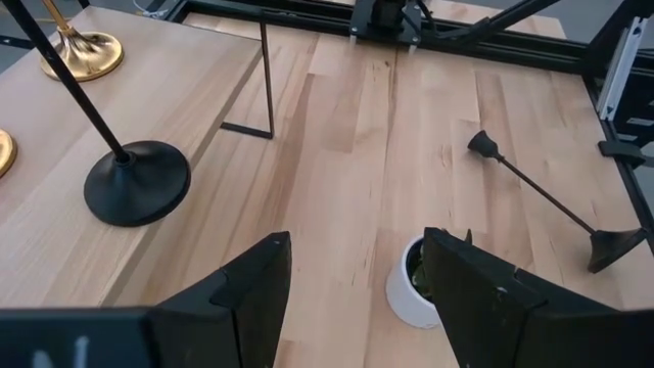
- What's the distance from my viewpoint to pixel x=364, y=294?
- 34.8 cm.
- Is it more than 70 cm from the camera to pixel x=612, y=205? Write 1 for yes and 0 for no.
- 0
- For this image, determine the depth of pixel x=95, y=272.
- 19.8 cm.
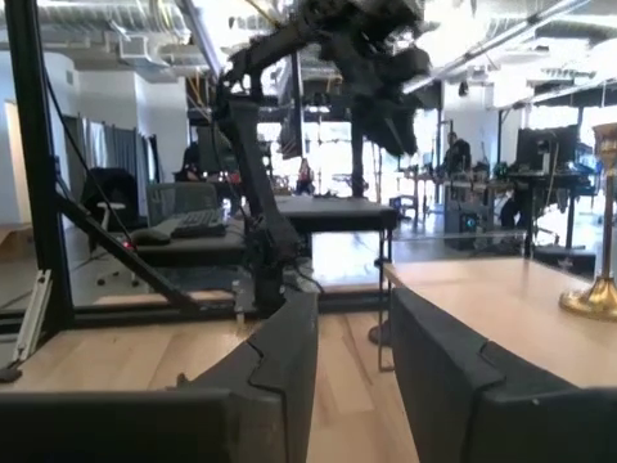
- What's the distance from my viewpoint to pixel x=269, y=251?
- 73.3 cm.
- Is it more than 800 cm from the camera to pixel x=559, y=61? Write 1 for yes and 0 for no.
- 0
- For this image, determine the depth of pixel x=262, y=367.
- 6.4 cm.
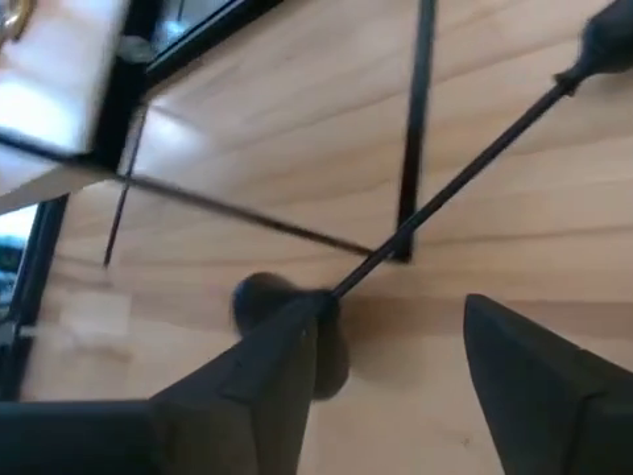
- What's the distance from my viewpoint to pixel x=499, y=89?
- 20.0 cm.
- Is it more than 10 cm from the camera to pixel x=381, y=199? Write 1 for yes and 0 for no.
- 1
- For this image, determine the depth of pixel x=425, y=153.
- 22.2 cm.
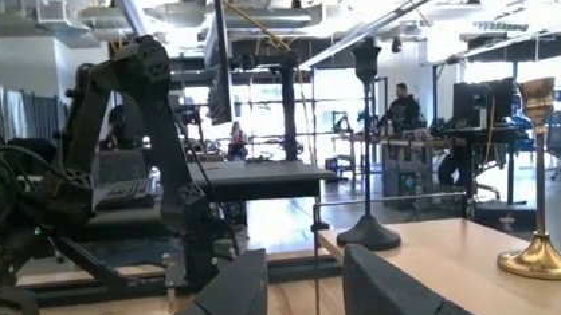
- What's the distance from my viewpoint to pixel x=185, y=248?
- 73.6 cm.
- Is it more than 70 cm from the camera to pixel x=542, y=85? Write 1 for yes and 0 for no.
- 0
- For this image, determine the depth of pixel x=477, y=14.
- 540.0 cm.
